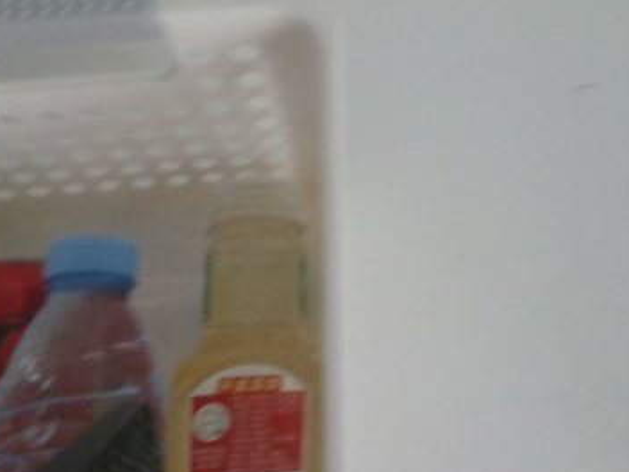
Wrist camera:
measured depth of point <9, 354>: 32cm
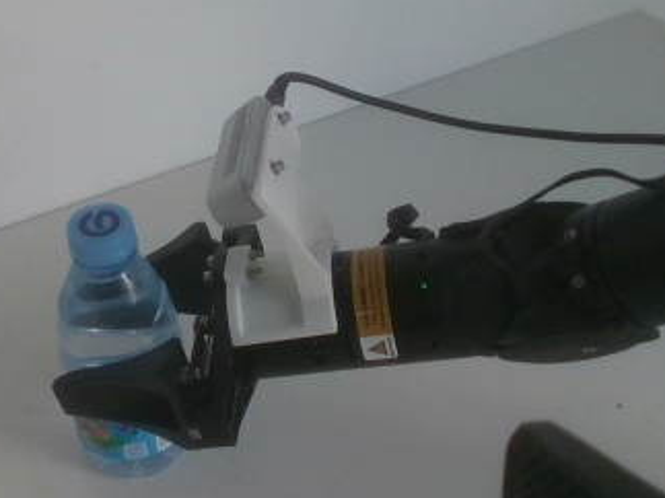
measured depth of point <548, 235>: 40cm
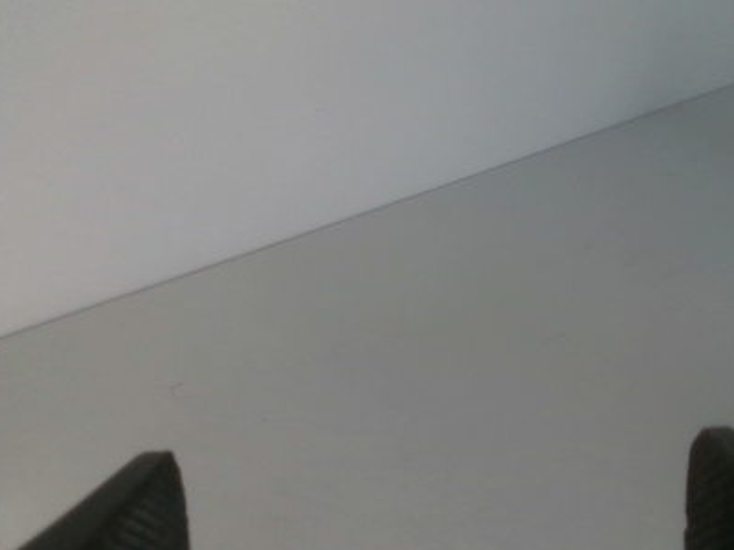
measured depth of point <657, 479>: 49cm
